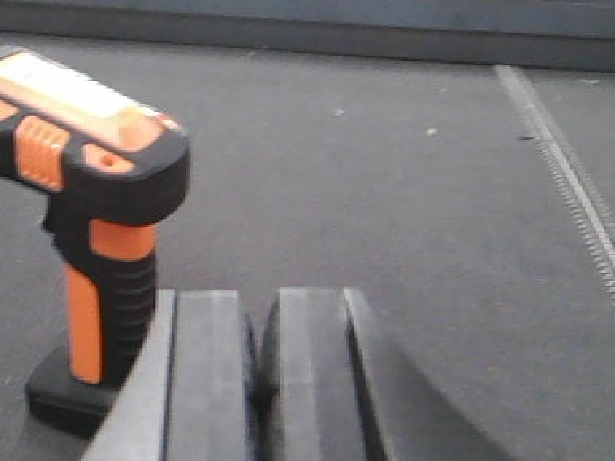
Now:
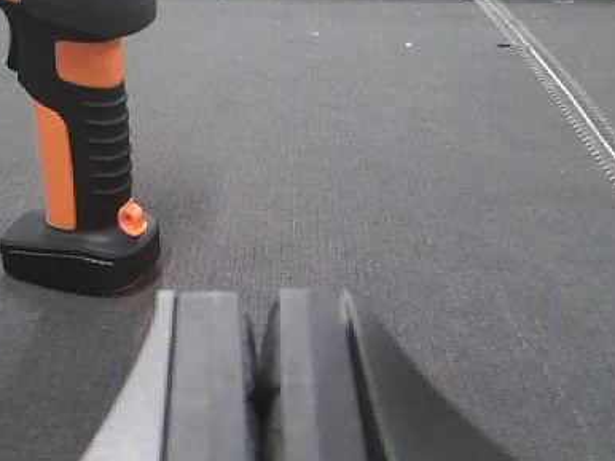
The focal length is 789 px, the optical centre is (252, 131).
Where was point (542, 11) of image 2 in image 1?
[566, 92]
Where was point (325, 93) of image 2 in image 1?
[346, 191]
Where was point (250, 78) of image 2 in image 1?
[273, 168]
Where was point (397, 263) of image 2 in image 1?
hidden
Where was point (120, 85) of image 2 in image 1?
[149, 254]
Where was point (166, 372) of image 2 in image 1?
on the gripper
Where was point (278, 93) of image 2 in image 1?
[299, 188]
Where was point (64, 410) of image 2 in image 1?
out of view
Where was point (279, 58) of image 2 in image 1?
[302, 142]
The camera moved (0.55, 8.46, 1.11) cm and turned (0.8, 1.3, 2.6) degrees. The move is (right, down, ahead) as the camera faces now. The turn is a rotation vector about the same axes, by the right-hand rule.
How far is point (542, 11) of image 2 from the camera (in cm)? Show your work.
Same point in image 1: (566, 92)
Lens distortion: small
Corrected for the turn = (566, 92) rotated by (-0.8, -1.3, -2.6) degrees = (543, 90)
Disparity in y = 90 − 11 = 79 px
Pixels from centre = 90 − 131 = -41 px
Depth = (focal length × move down − pixels from centre × move ahead) / disparity = (789 × 8.46 − (-41) × 1.11) / 79 = (6674.94 − (-45.51)) / 79 = 6720.45 / 79 = 85.1 cm
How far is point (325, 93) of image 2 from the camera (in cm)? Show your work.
Same point in image 1: (346, 191)
Lens distortion: small
Corrected for the turn = (346, 191) rotated by (-0.8, -1.3, -2.6) degrees = (331, 198)
Disparity in y = 198 − 93 = 105 px
Pixels from centre = 198 − 131 = 67 px
Depth = (focal length × move down − pixels from centre × move ahead) / disparity = (789 × 8.46 − 67 × 1.11) / 105 = (6674.94 − 74.37) / 105 = 6600.57 / 105 = 62.9 cm
